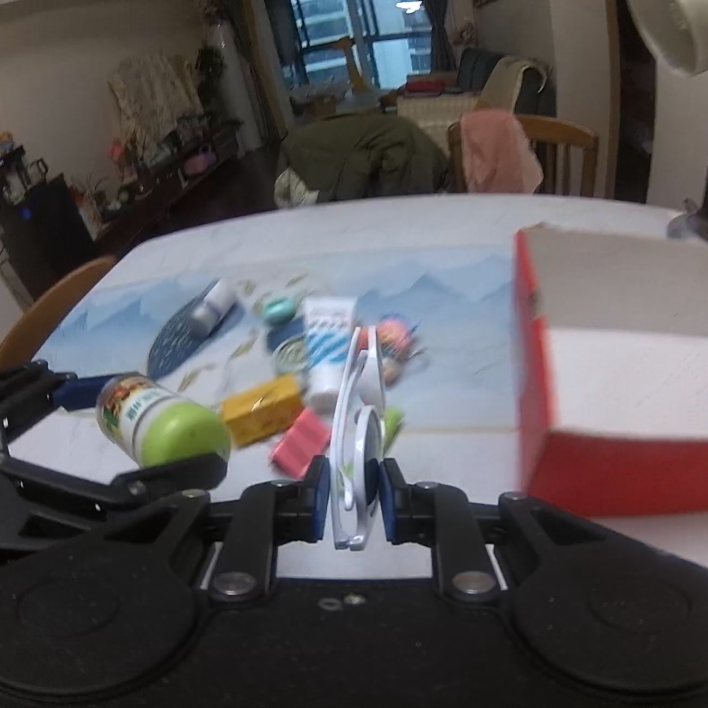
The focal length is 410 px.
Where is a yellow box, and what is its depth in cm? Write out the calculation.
Position in the image: (263, 409)
Opposite edges: (254, 386), (274, 434)
Apparent size = √((274 − 254)² + (434 − 386)²) = 52 px
Physical size ≈ 4.5 cm
Distance = focal length × physical size ÷ apparent size = 410 × 4.5 ÷ 52 = 35.5 cm
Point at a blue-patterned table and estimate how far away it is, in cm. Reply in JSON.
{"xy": [446, 261], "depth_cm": 48.6}
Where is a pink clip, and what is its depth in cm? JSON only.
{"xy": [302, 444], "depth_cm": 31.6}
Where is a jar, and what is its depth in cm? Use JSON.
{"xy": [160, 422], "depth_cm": 15.4}
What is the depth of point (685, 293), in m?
0.30
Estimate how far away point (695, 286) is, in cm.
28.8
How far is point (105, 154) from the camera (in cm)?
240.0
